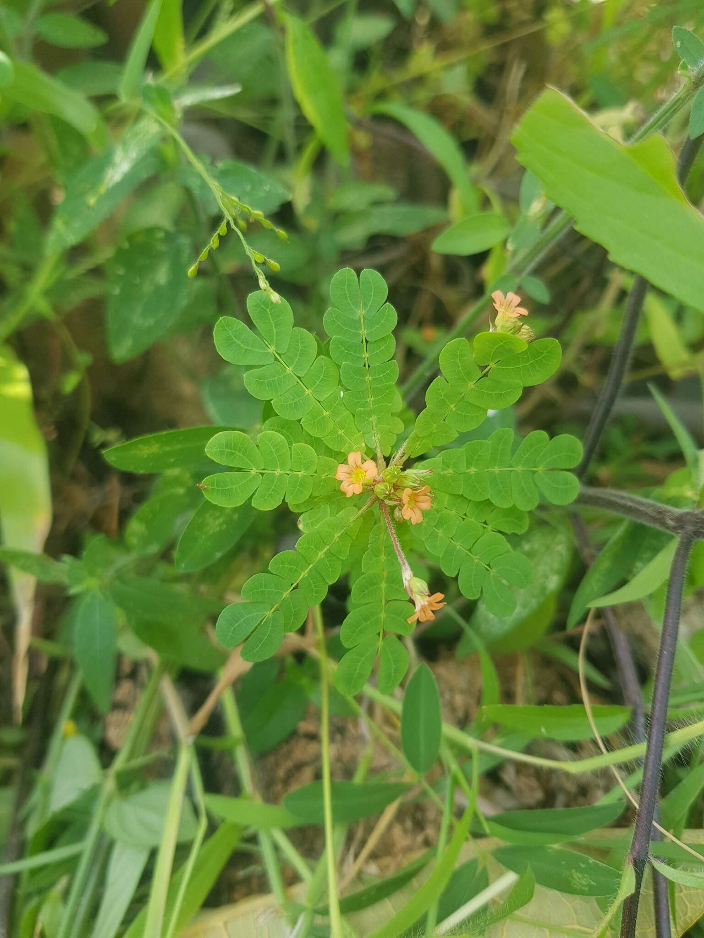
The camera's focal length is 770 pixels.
Which is the closer of the two, the rosette of leaves or the broad green leaf at (317, 87)?
Answer:
the rosette of leaves
What's the grasp width for the rosette of leaves?
Answer:
9 centimeters
How long is the broad green leaf at (317, 87) at its longest point?
Answer:
5 centimeters
